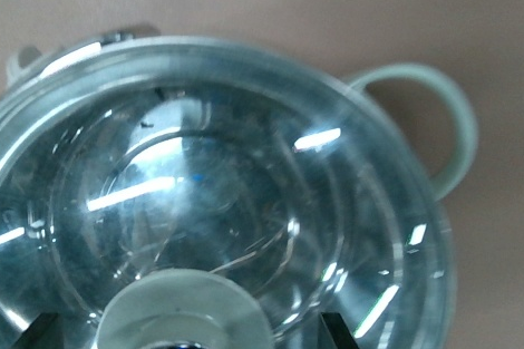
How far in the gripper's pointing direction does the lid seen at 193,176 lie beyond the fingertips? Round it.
8 cm
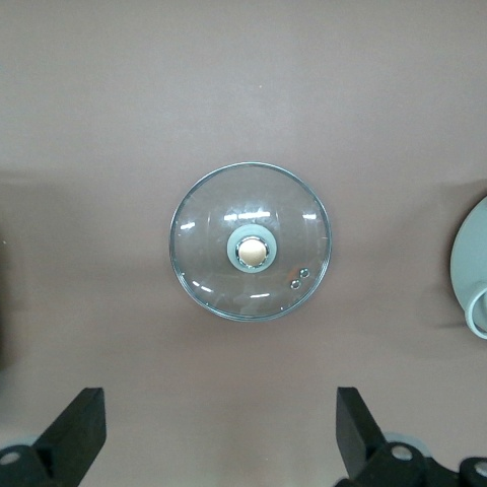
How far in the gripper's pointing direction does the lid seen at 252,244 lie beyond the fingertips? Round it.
37 cm
